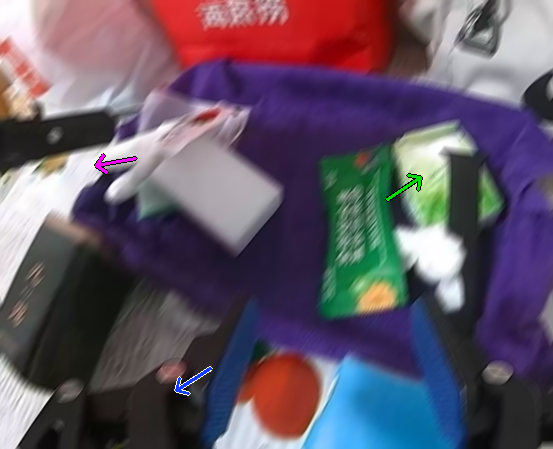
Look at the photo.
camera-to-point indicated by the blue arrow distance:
0.072 meters.
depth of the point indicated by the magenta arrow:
0.272 meters.
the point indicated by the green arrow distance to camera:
0.215 meters.
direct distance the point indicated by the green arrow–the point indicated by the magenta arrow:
0.253 meters.
